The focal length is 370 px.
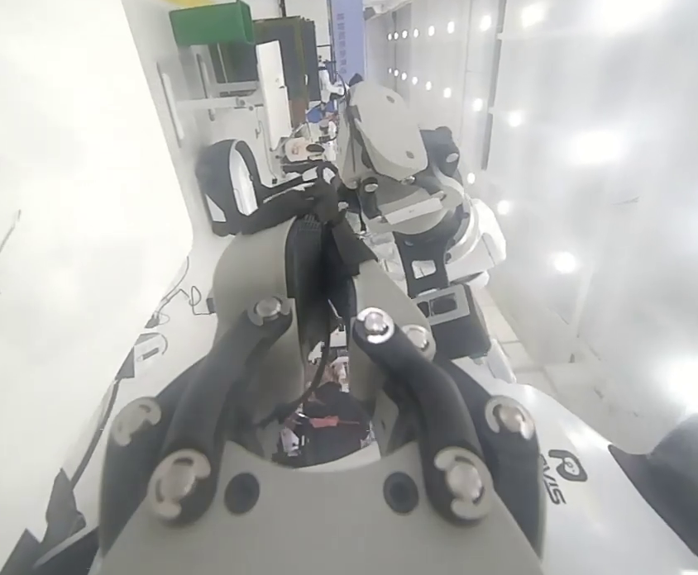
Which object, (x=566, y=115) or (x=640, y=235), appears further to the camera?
(x=566, y=115)

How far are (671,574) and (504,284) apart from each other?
21.452ft

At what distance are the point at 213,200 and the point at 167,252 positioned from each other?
74.52 inches

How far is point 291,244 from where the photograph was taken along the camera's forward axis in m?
0.108

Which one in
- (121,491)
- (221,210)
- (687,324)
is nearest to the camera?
(121,491)

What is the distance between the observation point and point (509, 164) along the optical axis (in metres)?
5.791

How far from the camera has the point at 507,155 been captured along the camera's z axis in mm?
5783

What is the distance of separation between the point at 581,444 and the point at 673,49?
16.146 feet

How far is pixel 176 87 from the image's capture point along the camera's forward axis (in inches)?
81.84

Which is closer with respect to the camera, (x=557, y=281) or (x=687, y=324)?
(x=687, y=324)

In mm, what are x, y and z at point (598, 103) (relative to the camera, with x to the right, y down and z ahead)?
(2968, -2232, 4256)

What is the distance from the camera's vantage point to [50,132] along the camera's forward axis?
41.0cm

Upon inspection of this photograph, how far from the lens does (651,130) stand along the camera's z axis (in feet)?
12.566

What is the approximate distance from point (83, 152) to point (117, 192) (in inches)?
3.24

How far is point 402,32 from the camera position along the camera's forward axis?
638.9cm

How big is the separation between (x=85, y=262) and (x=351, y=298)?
51.5 centimetres

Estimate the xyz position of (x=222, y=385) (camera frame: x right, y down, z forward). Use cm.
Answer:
(-2.6, 1.9, 7.8)

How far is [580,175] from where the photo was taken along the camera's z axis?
15.368 ft

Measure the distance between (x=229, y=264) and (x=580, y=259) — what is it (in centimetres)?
574.9

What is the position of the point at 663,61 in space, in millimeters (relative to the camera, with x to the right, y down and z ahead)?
(3173, -2312, 3564)

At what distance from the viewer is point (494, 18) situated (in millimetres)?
5551

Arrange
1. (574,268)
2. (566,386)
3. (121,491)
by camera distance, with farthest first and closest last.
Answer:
(566,386) → (574,268) → (121,491)

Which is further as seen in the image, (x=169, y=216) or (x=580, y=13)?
(x=580, y=13)
